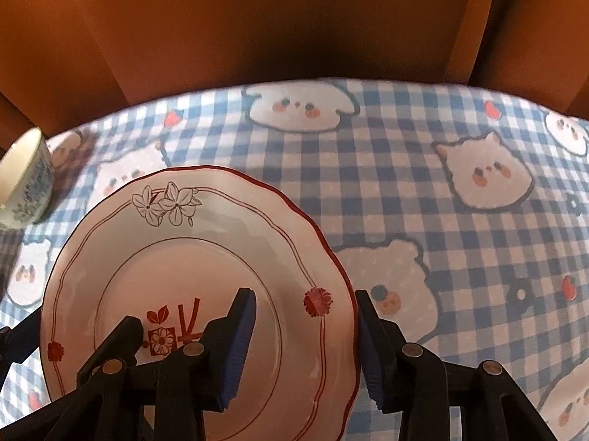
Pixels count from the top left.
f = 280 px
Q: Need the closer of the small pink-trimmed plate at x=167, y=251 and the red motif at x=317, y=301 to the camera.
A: The red motif
